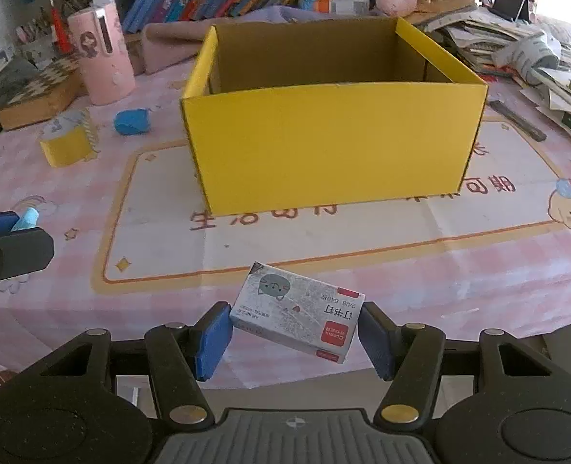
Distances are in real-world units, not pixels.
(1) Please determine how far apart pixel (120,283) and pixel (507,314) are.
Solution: about 35.3 cm
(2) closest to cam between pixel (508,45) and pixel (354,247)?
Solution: pixel (354,247)
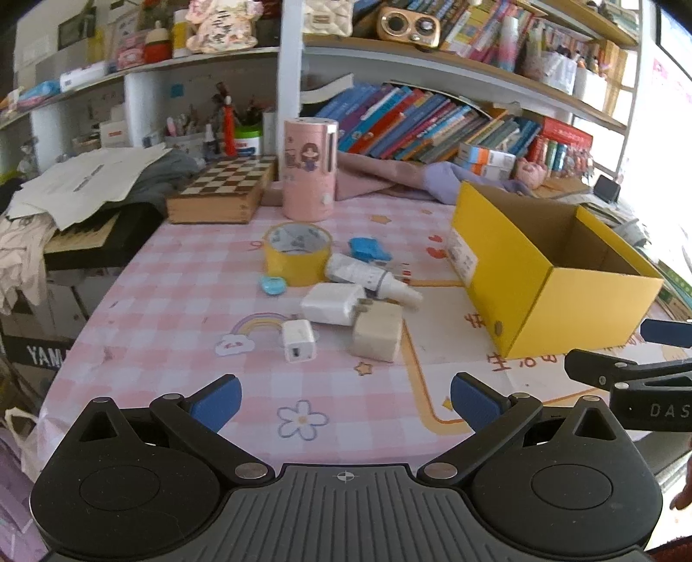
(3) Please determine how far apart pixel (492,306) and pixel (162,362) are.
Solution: about 34.6 cm
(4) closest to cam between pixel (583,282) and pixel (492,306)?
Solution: pixel (583,282)
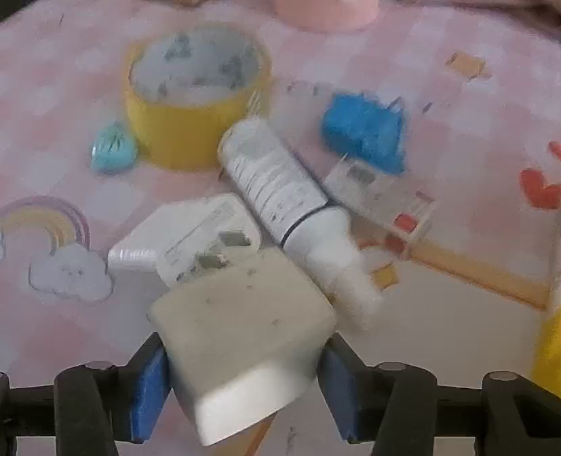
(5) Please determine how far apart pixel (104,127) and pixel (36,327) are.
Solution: about 13.5 cm
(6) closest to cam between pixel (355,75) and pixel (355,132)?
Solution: pixel (355,132)
